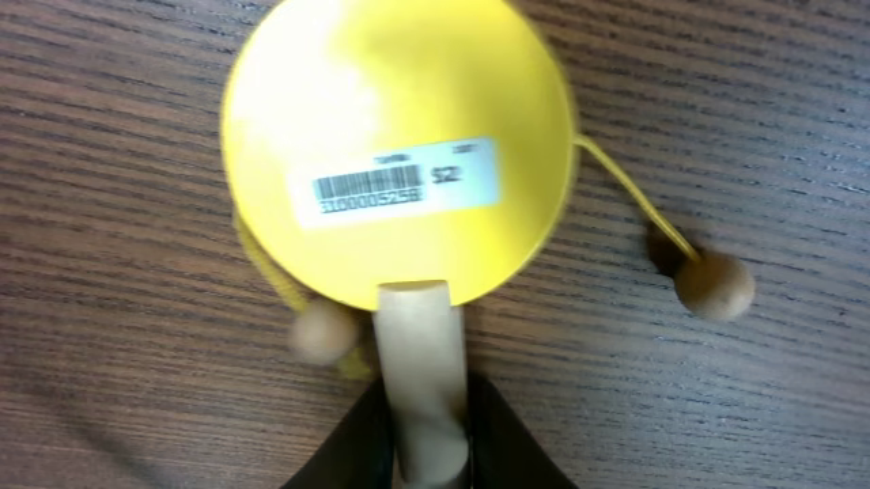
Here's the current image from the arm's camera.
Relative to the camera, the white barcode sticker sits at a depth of 6.7 cm.
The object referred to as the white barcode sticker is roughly 3.2 cm long.
